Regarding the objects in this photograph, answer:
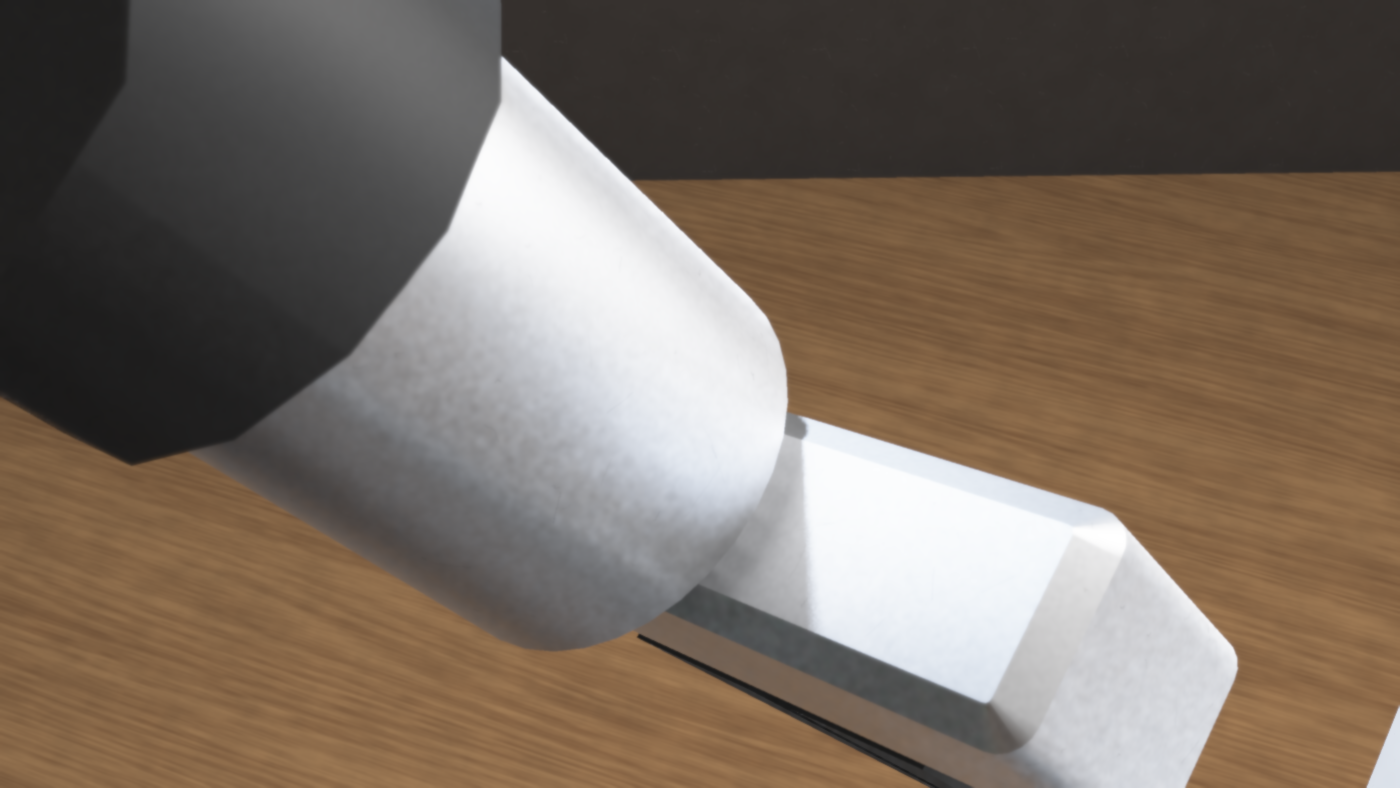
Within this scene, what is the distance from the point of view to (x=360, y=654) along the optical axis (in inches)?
79.52

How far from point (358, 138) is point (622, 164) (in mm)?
2675

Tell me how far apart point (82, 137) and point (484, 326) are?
0.184ft

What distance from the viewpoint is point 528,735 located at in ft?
6.342

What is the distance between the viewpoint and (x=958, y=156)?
2821 mm

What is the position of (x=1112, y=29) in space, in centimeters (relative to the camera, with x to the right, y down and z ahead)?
(62.6, -55.3, 269.5)

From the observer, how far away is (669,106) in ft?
8.974

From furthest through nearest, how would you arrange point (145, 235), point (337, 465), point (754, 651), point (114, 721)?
point (114, 721)
point (754, 651)
point (337, 465)
point (145, 235)

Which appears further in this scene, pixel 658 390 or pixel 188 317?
pixel 658 390

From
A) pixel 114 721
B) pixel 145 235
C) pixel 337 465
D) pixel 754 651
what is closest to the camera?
pixel 145 235

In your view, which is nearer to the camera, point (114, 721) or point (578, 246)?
point (578, 246)

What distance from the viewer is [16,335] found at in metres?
0.143

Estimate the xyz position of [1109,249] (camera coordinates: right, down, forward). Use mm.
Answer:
(621, -219, 2693)

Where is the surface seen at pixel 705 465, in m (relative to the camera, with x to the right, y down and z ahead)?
(0.001, 0.008, 0.188)

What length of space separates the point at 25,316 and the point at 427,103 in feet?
0.120

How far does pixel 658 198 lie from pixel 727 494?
2605mm

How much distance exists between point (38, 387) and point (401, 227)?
0.111ft

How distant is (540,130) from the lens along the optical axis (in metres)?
0.172

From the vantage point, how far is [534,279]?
16.7 cm

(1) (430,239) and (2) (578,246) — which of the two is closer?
(1) (430,239)

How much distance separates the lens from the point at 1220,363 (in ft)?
8.131

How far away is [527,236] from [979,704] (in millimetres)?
63

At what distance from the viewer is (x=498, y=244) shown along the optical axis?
0.163 metres
